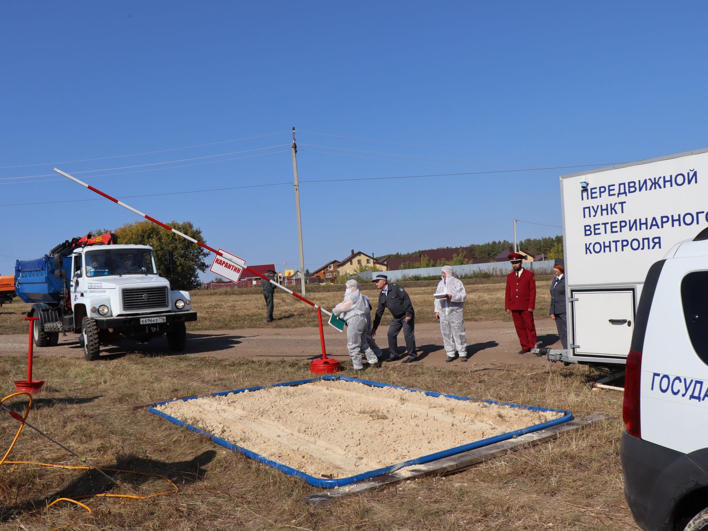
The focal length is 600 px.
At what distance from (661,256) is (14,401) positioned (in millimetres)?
9531

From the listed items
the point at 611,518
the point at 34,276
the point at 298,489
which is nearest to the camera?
the point at 611,518

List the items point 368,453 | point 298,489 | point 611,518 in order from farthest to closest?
point 368,453 → point 298,489 → point 611,518

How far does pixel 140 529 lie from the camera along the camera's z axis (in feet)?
14.3

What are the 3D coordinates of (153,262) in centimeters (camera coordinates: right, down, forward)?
(-522, -8, 1560)

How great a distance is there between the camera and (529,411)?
23.2ft

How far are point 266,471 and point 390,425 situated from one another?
1.86 m

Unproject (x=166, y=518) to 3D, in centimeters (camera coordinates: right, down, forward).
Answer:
(-142, 192, 454)

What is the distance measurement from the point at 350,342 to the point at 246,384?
2031 mm

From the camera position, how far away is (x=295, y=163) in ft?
98.2

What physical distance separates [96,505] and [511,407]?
4.71 m

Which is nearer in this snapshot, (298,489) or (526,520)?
(526,520)

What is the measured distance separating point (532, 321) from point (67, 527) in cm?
883

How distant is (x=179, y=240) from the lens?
220 feet

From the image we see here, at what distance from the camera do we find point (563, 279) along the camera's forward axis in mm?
10819

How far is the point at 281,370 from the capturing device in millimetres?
11255

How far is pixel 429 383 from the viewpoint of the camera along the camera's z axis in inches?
364

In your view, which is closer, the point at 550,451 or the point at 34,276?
the point at 550,451

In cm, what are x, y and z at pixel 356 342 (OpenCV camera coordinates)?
(5, 138, 1079)

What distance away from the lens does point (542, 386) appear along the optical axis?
8.71 m

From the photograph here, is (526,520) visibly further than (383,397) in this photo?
No

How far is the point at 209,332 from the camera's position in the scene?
2035 centimetres

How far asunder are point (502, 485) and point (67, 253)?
14634mm
